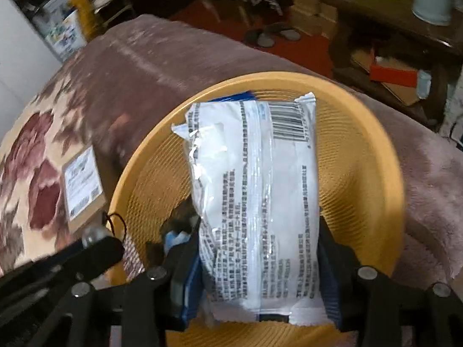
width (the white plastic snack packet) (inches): 1.7
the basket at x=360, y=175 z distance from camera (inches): 8.0
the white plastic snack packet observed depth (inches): 3.7
